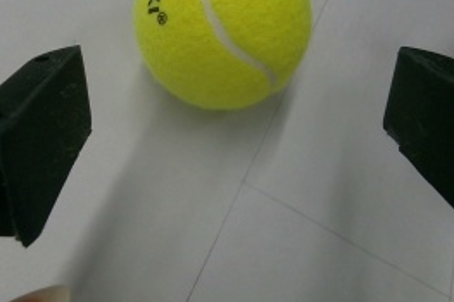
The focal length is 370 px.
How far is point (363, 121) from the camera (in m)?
0.180
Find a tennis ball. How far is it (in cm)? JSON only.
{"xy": [223, 0], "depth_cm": 11.3}
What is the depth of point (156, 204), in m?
0.141
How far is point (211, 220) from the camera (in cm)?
14.2
